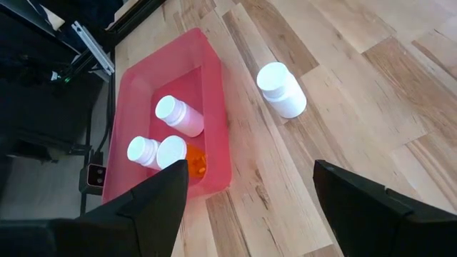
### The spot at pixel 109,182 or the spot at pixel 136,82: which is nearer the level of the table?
The spot at pixel 136,82.

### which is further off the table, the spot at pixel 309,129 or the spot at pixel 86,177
The spot at pixel 86,177.

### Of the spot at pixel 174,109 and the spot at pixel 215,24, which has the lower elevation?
The spot at pixel 215,24.

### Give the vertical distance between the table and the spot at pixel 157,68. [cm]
Around 4.1 cm.

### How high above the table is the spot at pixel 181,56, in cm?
Around 3.9 cm.

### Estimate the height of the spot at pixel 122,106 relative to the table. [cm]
Around 6.2 cm.

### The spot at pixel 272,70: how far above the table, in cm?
Around 7.0 cm.

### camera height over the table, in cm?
Around 26.6 cm.

